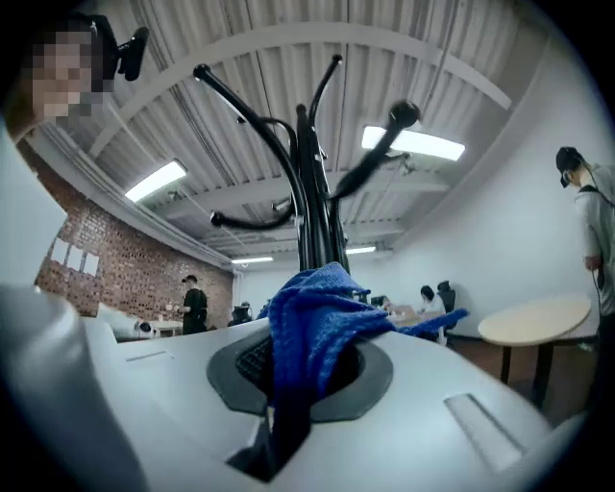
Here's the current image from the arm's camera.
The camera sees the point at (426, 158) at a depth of 1.7 meters.
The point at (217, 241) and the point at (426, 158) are 4.7 meters apart.
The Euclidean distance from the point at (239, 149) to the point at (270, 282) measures 4.0 meters.
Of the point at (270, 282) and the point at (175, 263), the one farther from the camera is the point at (270, 282).
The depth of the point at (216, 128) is 1.3 meters.
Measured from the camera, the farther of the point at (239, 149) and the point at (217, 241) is the point at (217, 241).
